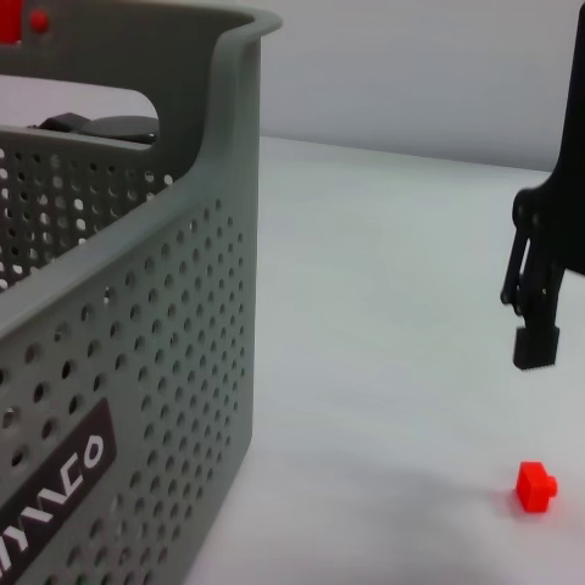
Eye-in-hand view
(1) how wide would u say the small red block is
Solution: roughly 1.8 centimeters
